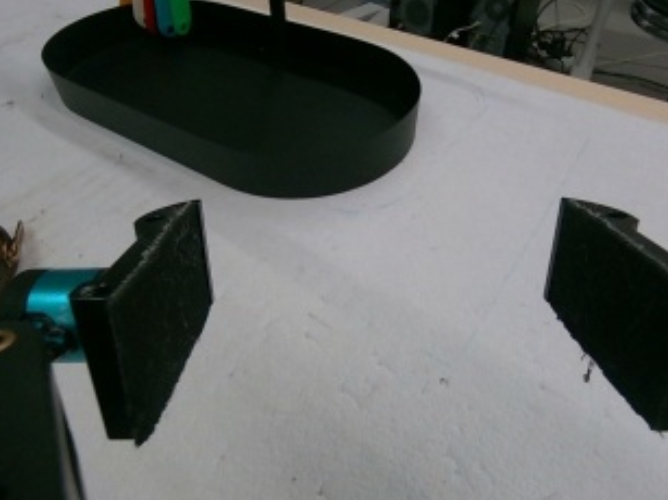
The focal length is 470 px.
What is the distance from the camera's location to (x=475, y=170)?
28.6cm

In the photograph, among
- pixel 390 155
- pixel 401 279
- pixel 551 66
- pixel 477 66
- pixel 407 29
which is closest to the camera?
pixel 401 279

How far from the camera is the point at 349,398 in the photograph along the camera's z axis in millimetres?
185

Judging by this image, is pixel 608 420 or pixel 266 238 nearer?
pixel 608 420

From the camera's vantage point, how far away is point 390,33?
460 mm

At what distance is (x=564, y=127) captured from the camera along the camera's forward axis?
31.6 centimetres

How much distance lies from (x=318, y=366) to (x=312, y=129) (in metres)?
0.179

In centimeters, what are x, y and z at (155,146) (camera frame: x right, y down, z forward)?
(-11.2, -6.5, 30.0)

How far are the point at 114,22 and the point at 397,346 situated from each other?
0.378 meters

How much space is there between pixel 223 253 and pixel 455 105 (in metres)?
0.203

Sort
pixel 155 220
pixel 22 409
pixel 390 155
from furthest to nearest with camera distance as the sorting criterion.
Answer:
pixel 390 155 → pixel 155 220 → pixel 22 409

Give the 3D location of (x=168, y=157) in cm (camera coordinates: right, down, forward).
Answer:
(-10.3, -5.8, 29.8)

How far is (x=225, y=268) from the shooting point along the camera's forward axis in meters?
0.234

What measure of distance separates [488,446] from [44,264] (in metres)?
0.223

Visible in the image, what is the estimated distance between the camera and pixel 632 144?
301 mm

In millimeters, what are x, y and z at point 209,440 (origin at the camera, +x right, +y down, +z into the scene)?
(-46, 71, 175)

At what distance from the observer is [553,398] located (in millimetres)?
182

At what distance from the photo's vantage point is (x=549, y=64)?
175.4 centimetres

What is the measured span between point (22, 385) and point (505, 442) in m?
0.161

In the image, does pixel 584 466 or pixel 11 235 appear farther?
pixel 11 235

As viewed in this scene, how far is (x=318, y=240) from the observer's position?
246mm

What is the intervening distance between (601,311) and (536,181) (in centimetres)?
20.4

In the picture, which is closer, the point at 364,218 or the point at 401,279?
the point at 401,279
